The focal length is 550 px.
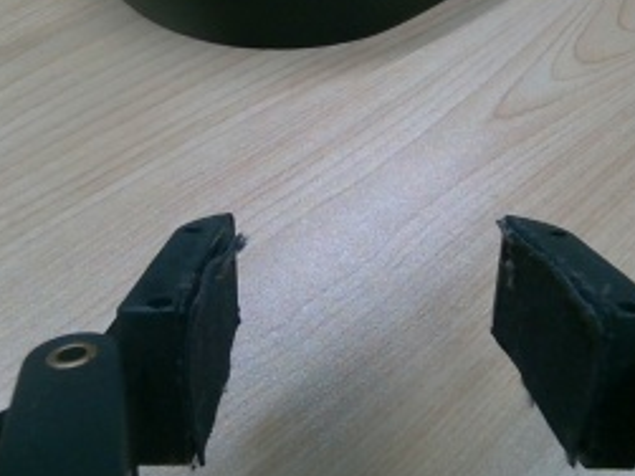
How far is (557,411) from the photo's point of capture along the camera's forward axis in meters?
0.081

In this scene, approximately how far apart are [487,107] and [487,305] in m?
0.073

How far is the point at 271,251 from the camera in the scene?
14.7cm

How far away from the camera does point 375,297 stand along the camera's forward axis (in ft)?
0.460

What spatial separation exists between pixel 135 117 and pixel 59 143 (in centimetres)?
2.4

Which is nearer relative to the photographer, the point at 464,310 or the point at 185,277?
the point at 185,277

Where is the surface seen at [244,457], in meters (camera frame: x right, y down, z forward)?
(-0.016, 0.047, 0.118)

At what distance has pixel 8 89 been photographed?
0.591 ft

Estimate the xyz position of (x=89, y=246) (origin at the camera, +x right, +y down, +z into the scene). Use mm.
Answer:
(-61, 2, 147)

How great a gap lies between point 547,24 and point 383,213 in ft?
0.371

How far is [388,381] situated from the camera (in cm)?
12.8

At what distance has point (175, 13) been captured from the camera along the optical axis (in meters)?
0.191

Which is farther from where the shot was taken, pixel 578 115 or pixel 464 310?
pixel 578 115

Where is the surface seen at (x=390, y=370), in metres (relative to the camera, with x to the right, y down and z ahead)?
(0.017, 0.031, 0.130)

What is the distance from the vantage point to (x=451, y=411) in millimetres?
125

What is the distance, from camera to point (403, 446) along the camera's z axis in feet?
0.394

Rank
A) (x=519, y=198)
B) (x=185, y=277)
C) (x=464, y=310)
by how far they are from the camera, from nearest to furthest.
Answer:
(x=185, y=277), (x=464, y=310), (x=519, y=198)

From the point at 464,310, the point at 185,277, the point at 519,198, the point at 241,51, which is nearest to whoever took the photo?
the point at 185,277

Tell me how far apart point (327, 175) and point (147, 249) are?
0.180ft

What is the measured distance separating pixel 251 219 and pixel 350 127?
0.150 feet

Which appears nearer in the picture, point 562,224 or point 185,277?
point 185,277

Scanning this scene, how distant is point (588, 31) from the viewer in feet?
0.667

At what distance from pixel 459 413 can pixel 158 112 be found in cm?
12.6
